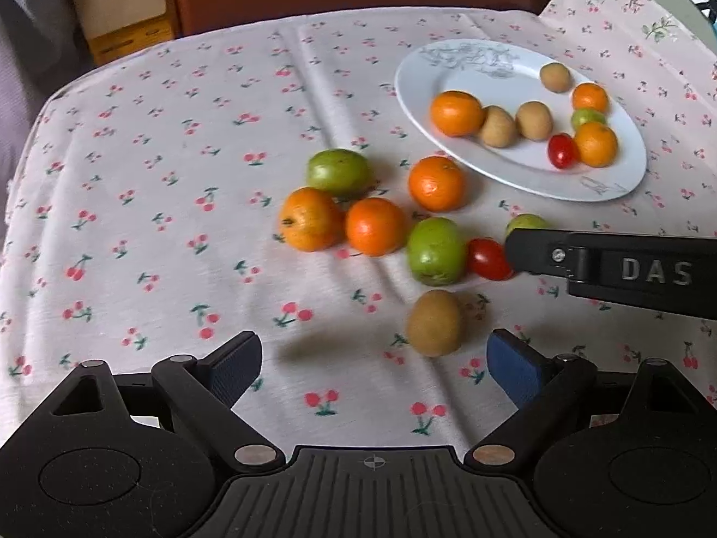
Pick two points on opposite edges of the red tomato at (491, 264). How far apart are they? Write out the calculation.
Actual span ≈ 2.0 cm
Edge pixels: (491, 238), (491, 280)
Apparent span = 280 − 238 = 42 px
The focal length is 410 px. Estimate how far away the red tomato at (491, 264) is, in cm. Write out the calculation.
Distance from the camera = focal length × actual span ÷ apparent span = 410 × 2.0 ÷ 42 = 19.5 cm
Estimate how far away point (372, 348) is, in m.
0.174
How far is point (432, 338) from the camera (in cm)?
16.3
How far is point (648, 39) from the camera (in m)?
0.315
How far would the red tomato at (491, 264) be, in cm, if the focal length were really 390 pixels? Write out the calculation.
Distance from the camera = focal length × actual span ÷ apparent span = 390 × 2.0 ÷ 42 = 18.6 cm
